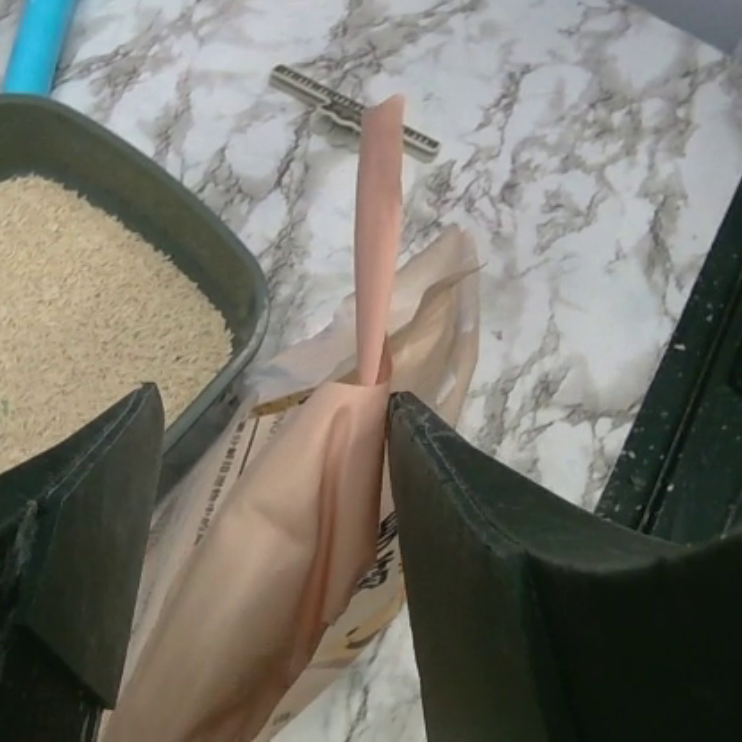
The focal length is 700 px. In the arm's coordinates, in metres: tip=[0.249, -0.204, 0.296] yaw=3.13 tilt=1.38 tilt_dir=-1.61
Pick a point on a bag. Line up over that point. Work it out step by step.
Bag: at (272, 564)
Where the gripper would land: (238, 595)
Offset right in the image: about 0.000 m
Offset up in the image: about -0.031 m, after correcting for the viewing angle (in raw pixels, the point is above the landing spot)
Image right, in the arm's axes = (cos(yaw), sin(yaw)) = (cos(3.13), sin(3.13)) = (-1.000, 0.012)
Image up, in the arm's axes = (-sin(yaw), cos(yaw)) = (-0.012, -1.000)
Move = offset right * image right + offset up * image up = 0.000 * (-1.000, 0.012) + (-0.031) * (-0.012, -1.000) = (0.000, 0.031) m
New position = tip + move = (0.249, -0.204) + (0.000, 0.031) = (0.249, -0.173) m
Length of the move = sqrt(0.000^2 + 0.031^2) = 0.031 m
Lined up to begin with (within 0.02 m)? 0.031 >= 0.02, so no
